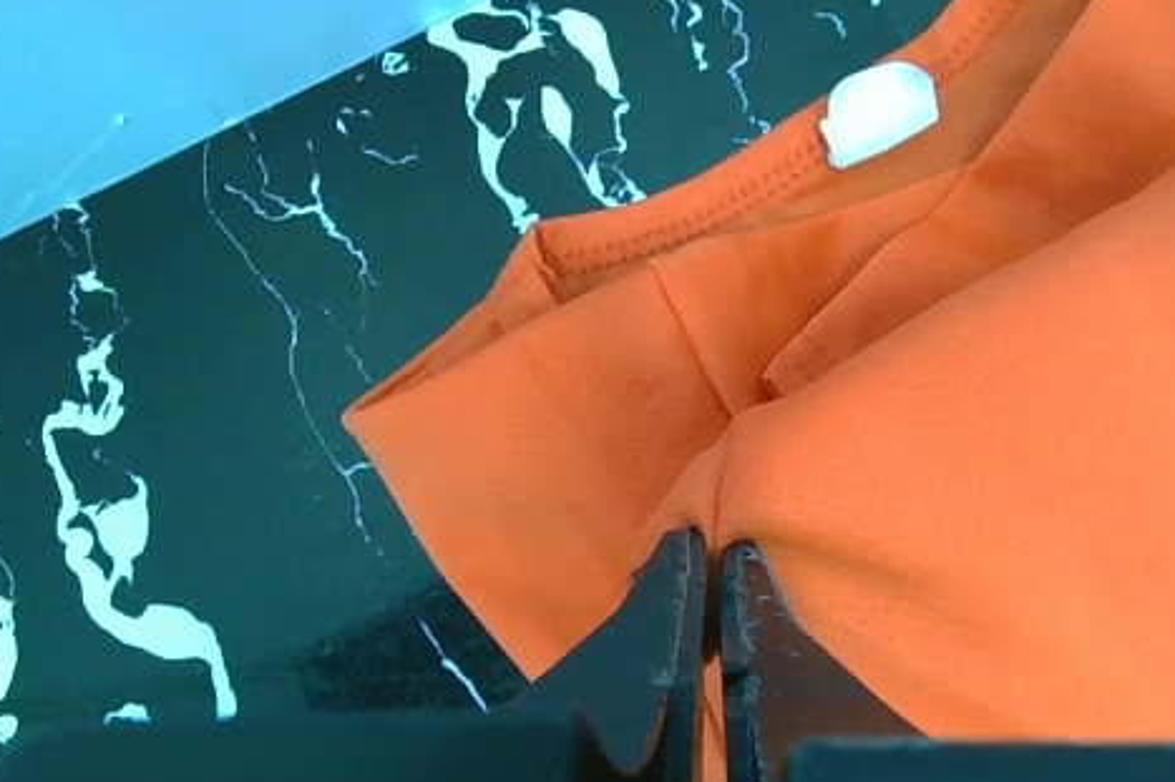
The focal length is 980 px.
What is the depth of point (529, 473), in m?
0.197
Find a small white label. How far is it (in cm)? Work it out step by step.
Position in the image: (881, 106)
Edge pixels: (822, 132), (934, 85)
Apparent span = sqrt((934 - 822)**2 + (132 - 85)**2) = 121 px
Actual span ~ 2.7 cm
Depth = focal length * actual span / apparent span = 980 * 2.7 / 121 = 21.9 cm
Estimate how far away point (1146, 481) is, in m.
0.158
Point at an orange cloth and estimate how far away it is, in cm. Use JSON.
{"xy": [1075, 486], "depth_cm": 15.5}
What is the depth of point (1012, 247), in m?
0.206
